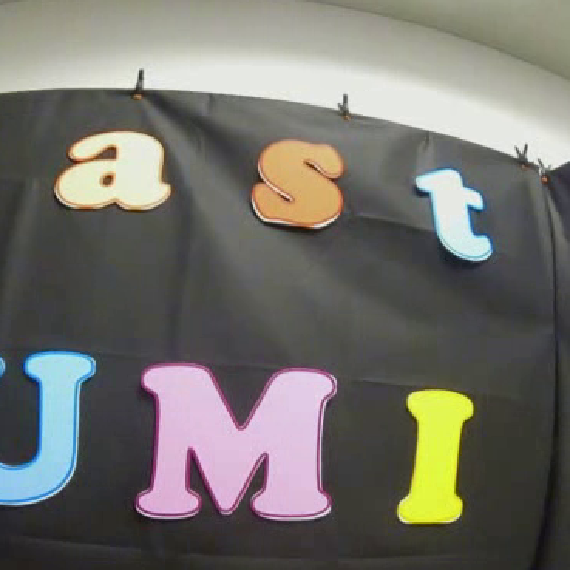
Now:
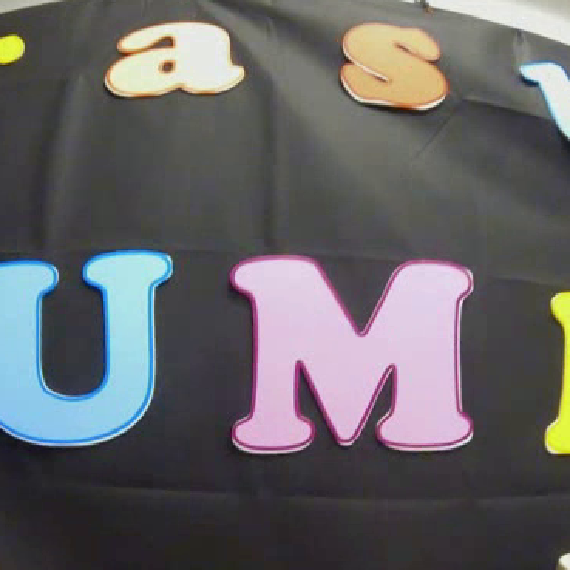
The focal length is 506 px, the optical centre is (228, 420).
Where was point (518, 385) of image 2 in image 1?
[374, 468]
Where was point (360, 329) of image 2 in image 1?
[240, 425]
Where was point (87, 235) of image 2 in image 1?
[29, 333]
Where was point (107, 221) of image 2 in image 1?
[46, 323]
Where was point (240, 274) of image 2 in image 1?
[147, 377]
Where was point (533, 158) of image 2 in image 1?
[411, 268]
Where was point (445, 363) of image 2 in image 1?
[309, 452]
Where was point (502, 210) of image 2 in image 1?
[373, 321]
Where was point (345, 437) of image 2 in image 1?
[225, 508]
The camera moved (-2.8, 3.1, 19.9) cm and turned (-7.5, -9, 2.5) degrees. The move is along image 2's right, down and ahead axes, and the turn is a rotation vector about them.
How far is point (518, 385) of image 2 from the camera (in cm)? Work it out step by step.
Match in image 1: (374, 468)
Lens distortion: too large to triangulate
Depth by eye ≈ 70.1 cm
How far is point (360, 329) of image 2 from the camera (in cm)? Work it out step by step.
Match in image 1: (240, 425)
Lens distortion: too large to triangulate
Depth by eye ≈ 70.3 cm
